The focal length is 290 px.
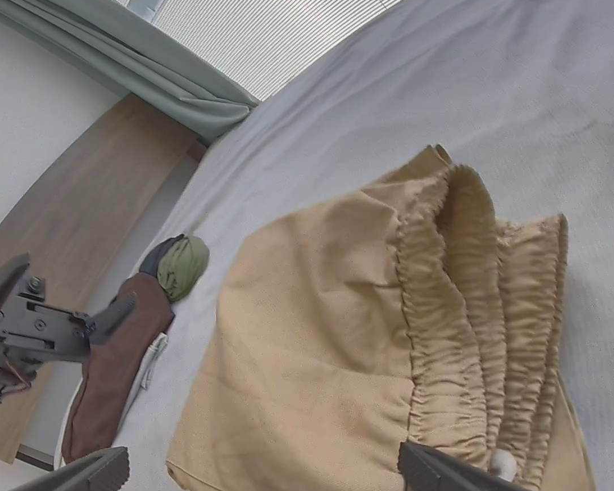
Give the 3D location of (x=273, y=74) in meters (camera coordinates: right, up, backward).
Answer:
(-0.119, 0.723, -1.179)

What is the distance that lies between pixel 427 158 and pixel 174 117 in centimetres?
130.9

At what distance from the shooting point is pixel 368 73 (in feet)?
1.633

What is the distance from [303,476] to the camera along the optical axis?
97 mm

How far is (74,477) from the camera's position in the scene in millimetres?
45

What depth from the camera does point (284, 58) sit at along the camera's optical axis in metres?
1.125

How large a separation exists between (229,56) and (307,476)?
1.385 m

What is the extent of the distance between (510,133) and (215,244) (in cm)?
42.6

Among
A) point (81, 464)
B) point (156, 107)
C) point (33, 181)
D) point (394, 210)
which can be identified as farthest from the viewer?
point (156, 107)

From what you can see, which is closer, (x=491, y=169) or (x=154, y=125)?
(x=491, y=169)

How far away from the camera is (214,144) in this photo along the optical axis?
1301 mm

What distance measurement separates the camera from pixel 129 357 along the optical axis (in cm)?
37.6

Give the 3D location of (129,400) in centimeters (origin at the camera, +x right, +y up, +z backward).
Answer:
(-25.7, -22.0, -34.0)

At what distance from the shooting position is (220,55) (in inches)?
43.88

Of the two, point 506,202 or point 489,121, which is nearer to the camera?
point 506,202

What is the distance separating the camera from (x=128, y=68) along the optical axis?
3.385ft

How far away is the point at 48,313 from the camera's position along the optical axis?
0.202 metres

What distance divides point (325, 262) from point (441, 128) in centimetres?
17.5

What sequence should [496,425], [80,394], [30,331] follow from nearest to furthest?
[496,425]
[30,331]
[80,394]

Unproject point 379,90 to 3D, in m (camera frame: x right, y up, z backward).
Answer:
(0.106, 0.221, -0.408)

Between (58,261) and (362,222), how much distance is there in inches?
39.53

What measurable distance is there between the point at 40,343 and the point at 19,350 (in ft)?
0.064

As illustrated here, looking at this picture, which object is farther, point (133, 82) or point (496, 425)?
point (133, 82)
